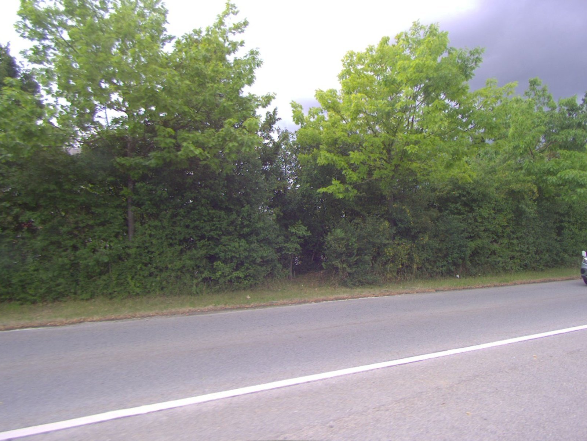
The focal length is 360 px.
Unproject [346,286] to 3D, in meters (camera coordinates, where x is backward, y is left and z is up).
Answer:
(-9.51, -1.40, -1.65)

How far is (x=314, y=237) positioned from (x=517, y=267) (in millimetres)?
8537

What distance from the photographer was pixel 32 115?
276 inches

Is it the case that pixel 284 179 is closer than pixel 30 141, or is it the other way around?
pixel 30 141

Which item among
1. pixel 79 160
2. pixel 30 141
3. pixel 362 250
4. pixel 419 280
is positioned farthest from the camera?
pixel 362 250

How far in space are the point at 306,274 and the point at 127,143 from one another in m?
6.68

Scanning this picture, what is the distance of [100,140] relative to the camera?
8.42m

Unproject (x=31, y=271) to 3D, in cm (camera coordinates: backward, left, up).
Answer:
(-825, 606, -113)

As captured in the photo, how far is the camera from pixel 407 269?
1254cm

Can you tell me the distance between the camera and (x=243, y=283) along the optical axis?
9.85 metres

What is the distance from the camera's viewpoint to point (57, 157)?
8328 mm

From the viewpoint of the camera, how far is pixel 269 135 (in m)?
12.2

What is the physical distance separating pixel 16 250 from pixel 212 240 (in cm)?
452

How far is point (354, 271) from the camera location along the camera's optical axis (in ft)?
37.1

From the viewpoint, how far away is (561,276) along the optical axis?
1237cm

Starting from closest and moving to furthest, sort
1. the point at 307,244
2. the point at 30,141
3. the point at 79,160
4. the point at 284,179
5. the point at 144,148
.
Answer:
the point at 30,141 < the point at 79,160 < the point at 144,148 < the point at 284,179 < the point at 307,244

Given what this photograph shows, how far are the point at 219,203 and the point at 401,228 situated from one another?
22.0 feet

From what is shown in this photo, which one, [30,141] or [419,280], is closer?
[30,141]

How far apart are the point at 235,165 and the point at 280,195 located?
3.10 m

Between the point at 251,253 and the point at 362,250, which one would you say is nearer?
the point at 251,253

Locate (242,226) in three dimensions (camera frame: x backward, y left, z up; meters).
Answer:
(-10.04, 1.42, -0.16)

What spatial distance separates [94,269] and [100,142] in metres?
2.95

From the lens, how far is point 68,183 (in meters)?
8.96
